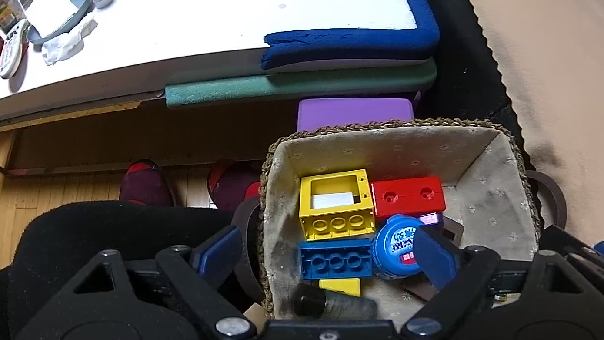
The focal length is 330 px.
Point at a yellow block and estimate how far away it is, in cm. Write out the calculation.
Location: (349, 286)
Edge pixels: (320, 287), (360, 287)
Size in pixels = 360 - 320 = 40 px
Physical size ≈ 3.5 cm
Distance = focal length * physical size / size in pixels = 330 * 3.5 / 40 = 28.9 cm
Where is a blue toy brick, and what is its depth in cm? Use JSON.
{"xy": [342, 257], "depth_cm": 27.7}
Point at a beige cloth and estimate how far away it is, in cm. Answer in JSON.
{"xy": [582, 41], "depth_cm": 28.1}
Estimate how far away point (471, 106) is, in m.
0.35
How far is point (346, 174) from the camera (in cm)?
30.3
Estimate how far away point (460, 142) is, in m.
0.29
